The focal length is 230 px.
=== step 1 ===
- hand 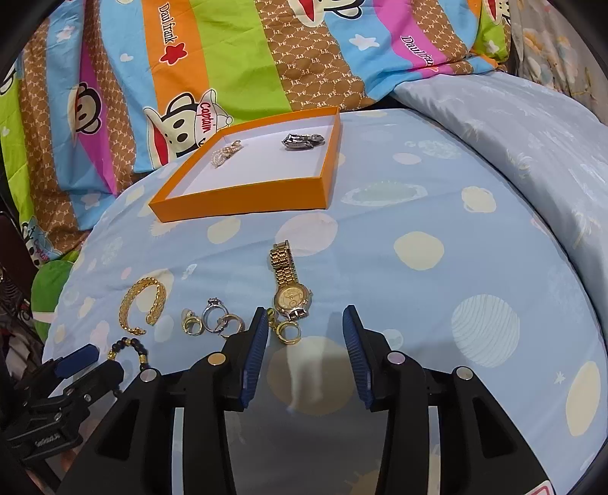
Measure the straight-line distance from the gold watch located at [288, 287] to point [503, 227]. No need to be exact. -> 18 cm
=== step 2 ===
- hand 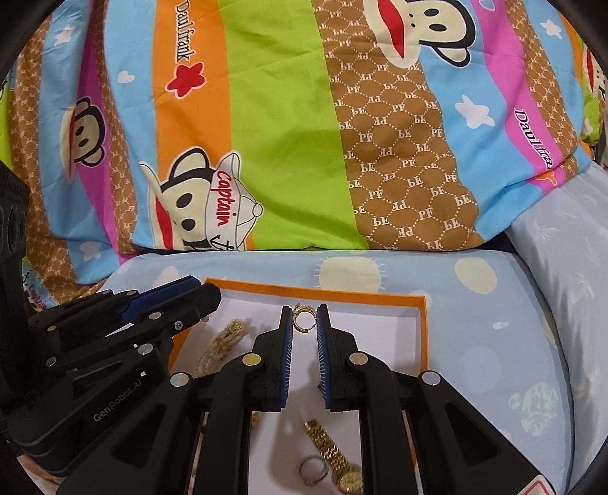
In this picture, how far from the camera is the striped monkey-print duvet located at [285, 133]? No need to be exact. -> 27 cm
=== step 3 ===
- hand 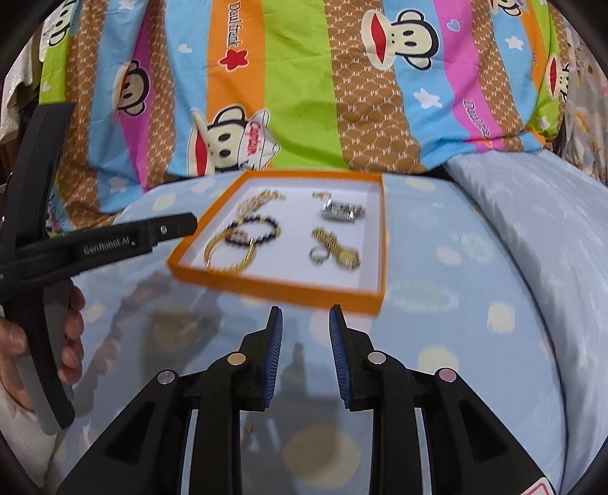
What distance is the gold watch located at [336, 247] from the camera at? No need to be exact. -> 24 cm
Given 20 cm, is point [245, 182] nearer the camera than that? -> no
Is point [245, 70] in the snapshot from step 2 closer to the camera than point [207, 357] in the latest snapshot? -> no
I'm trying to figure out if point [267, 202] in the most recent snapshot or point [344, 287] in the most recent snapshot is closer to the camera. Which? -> point [344, 287] in the most recent snapshot
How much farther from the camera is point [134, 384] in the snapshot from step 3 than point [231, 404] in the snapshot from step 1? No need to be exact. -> 9 cm
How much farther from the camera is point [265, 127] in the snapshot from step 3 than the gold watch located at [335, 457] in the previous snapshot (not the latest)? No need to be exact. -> 31 cm
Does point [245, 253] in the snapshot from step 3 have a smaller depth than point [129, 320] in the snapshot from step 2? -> no
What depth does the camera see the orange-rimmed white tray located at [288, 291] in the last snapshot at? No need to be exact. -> 19 cm
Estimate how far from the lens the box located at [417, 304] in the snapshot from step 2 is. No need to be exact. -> 17 cm
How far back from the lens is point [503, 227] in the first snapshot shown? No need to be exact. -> 14 cm
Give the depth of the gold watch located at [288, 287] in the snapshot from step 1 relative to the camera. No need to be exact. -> 15 cm
